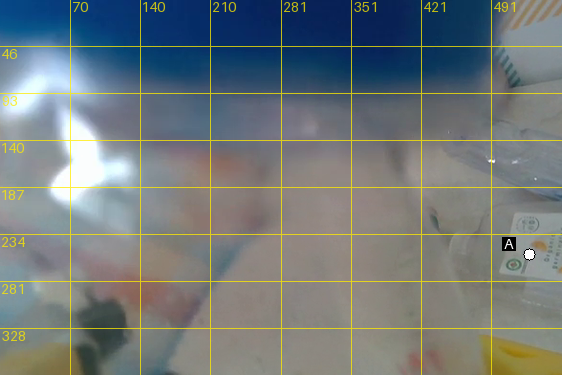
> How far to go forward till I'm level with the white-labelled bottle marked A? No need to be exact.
About 194 mm
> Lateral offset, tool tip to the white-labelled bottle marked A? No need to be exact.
223 mm to the right
